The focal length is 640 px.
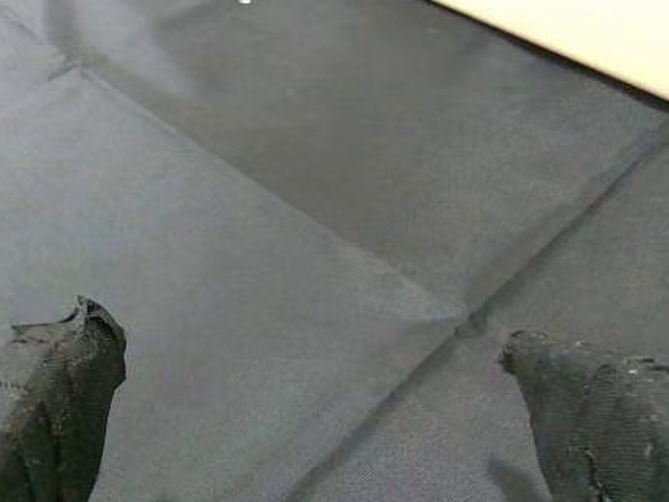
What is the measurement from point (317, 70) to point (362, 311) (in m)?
0.139

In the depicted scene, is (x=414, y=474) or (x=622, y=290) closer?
(x=414, y=474)

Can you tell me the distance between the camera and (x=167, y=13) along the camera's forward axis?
340 mm

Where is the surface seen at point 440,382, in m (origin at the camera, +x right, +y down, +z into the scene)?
(0.031, 0.039, 0.188)

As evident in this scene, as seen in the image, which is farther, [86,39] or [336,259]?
[86,39]

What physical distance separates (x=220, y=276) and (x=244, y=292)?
0.038 ft

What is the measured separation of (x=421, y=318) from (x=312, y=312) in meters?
0.035

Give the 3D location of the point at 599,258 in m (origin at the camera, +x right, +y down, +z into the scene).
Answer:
(0.086, 0.002, 0.216)

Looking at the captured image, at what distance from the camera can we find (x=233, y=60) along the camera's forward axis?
1.009ft

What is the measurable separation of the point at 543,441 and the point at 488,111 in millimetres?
193

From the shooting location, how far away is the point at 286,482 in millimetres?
169

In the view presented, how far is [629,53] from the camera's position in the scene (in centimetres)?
26.5

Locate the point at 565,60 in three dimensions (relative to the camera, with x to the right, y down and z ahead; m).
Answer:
(0.100, -0.083, 0.289)

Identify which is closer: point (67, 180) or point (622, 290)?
point (622, 290)

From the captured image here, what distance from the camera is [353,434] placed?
0.583 feet

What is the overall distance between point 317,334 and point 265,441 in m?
0.039

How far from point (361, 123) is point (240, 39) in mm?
93

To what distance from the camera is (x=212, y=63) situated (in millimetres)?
307

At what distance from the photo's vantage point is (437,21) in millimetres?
317

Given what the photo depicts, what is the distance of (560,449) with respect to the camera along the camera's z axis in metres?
0.094

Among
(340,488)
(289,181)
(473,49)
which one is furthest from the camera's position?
(473,49)

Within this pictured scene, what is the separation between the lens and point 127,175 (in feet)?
0.838

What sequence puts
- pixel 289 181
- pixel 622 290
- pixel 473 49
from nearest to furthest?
pixel 622 290 < pixel 289 181 < pixel 473 49
